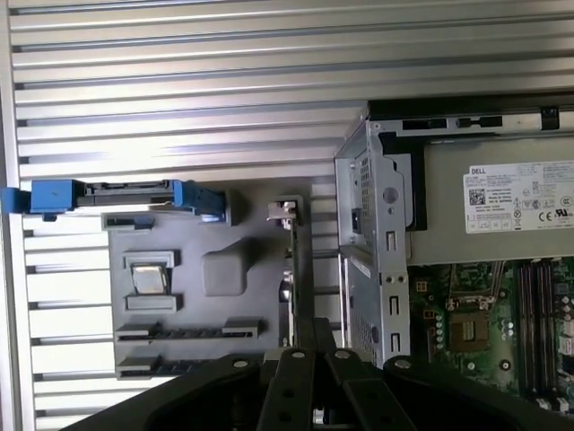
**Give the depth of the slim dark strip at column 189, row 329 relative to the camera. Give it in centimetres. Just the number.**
37.3

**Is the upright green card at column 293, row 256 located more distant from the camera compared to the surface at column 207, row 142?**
no

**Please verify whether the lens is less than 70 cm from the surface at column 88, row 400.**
yes

